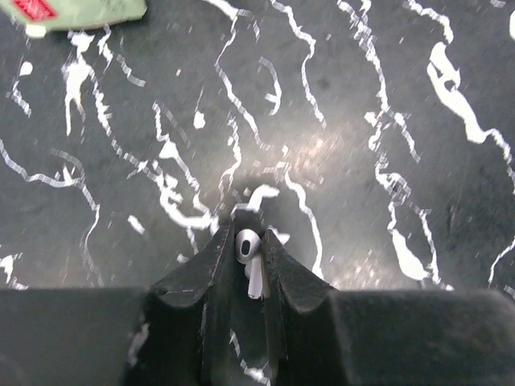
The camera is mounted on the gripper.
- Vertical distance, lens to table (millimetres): 153
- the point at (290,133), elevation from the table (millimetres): 0
